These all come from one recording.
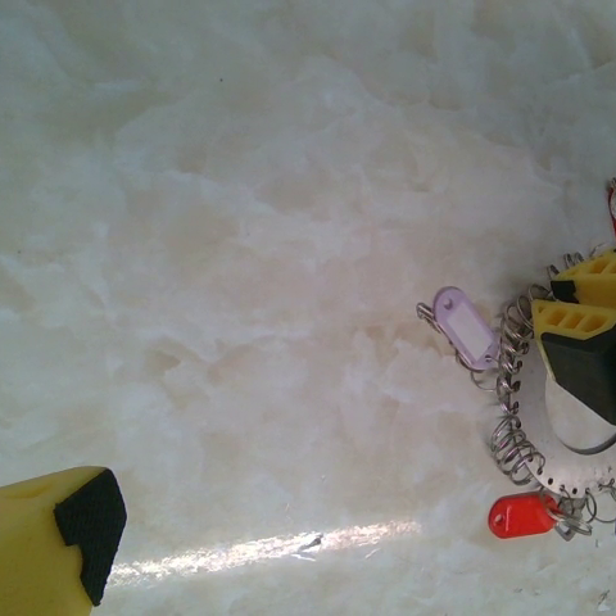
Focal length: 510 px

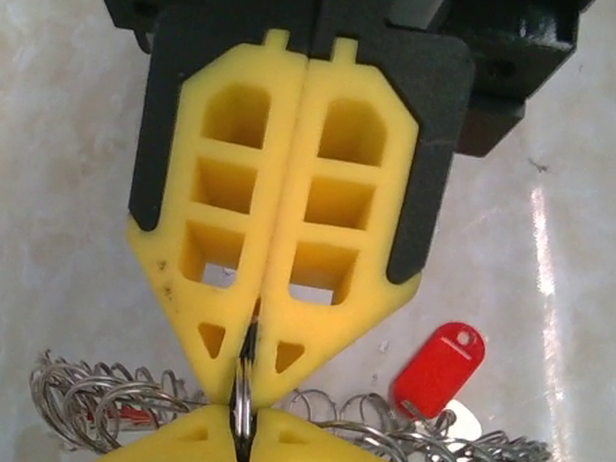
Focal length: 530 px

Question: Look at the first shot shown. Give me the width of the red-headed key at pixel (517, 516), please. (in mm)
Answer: around 25 millimetres

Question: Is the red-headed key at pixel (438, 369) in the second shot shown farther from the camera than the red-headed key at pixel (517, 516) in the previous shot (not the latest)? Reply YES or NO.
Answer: NO

